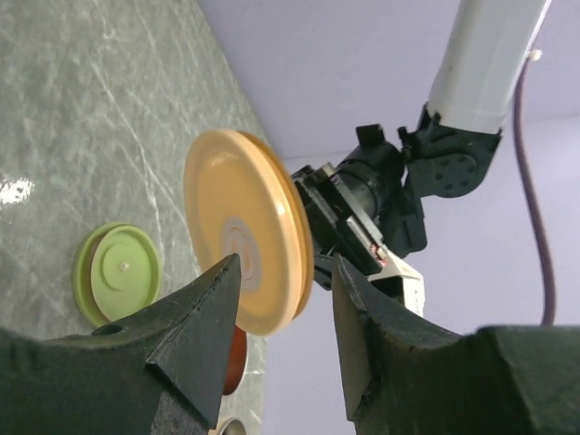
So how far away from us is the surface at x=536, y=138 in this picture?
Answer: 85.4cm.
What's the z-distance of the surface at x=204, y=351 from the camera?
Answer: 9.6cm.
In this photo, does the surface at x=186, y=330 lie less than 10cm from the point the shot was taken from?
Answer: Yes.
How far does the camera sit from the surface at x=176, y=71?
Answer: 55.0cm.
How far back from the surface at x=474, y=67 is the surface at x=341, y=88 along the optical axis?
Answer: 55.4cm.
